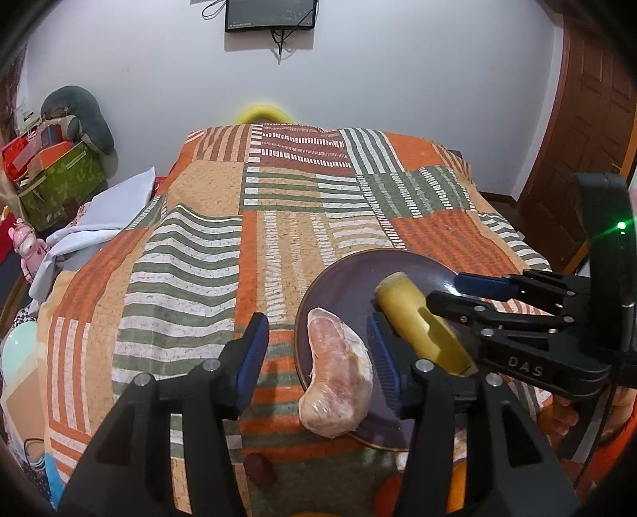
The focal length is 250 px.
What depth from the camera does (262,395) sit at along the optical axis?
0.158m

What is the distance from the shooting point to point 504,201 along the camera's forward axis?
67.31 inches

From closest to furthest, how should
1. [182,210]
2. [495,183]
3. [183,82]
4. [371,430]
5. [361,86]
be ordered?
[371,430] → [182,210] → [183,82] → [361,86] → [495,183]

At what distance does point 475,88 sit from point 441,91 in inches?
11.23

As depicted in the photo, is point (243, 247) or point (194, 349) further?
point (243, 247)

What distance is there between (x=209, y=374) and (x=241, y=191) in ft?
1.047

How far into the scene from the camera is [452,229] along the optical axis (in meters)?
0.347

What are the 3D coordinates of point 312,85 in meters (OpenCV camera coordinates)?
(-0.035, -0.834, 0.984)

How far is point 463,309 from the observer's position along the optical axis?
0.441 feet

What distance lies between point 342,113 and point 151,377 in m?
1.327

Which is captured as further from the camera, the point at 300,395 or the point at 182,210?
the point at 182,210

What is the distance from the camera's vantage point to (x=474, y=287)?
0.171 m

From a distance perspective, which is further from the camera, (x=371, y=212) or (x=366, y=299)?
(x=371, y=212)

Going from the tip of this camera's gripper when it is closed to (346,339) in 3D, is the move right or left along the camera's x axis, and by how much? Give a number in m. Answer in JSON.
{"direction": "right", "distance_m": 0.021}

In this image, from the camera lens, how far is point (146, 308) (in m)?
0.175

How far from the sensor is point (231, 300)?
0.211m

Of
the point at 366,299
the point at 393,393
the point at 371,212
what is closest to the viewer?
the point at 393,393

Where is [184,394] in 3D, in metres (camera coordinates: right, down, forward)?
(-0.045, 0.046, 0.062)

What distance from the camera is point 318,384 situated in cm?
14.6

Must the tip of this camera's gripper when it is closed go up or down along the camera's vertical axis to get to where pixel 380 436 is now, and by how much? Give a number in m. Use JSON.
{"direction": "down", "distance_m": 0.094}

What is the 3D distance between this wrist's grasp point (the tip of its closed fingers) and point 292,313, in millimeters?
84

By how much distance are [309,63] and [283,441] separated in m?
1.296

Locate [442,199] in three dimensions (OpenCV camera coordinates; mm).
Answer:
(219, -101, 388)

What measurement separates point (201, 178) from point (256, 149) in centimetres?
12.0

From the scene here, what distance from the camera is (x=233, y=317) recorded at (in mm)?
195

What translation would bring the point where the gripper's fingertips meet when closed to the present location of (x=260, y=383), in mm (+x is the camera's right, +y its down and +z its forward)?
(-45, 62, 33)

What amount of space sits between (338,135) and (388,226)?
280 mm
